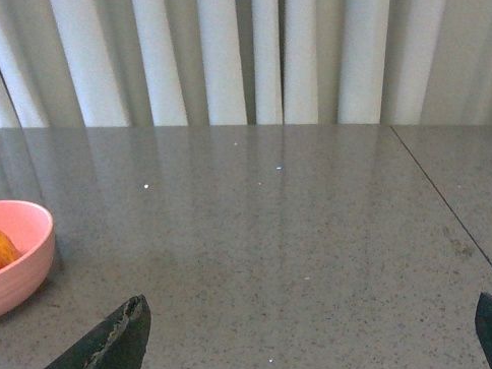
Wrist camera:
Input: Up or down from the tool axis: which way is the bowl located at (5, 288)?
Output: down
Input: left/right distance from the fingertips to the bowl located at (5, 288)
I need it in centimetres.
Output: 19.4 centimetres to the left
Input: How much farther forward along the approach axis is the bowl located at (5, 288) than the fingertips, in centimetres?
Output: approx. 14.3 centimetres
